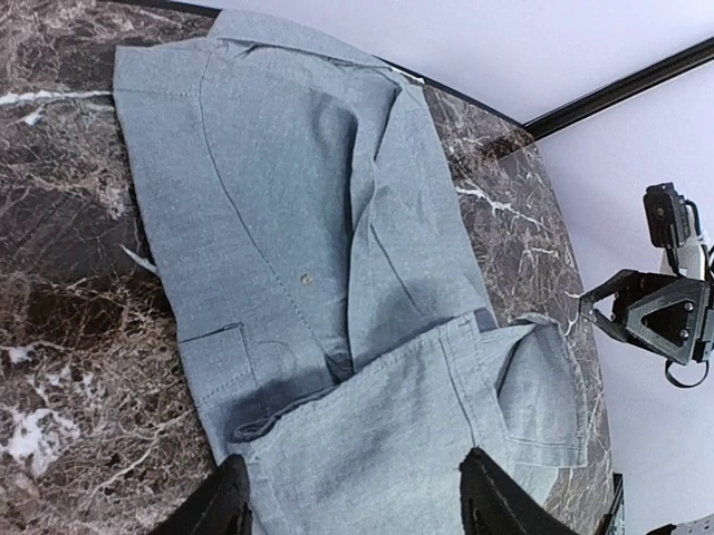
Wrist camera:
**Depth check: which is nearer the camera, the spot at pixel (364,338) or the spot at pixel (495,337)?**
The spot at pixel (364,338).

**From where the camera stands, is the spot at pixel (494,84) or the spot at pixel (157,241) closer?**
The spot at pixel (157,241).

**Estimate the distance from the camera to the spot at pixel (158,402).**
5.8 inches.

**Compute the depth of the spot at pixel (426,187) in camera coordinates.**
11.9 inches.

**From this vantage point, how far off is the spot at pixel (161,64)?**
6.7 inches.

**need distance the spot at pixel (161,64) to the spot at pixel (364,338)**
7.4 inches.

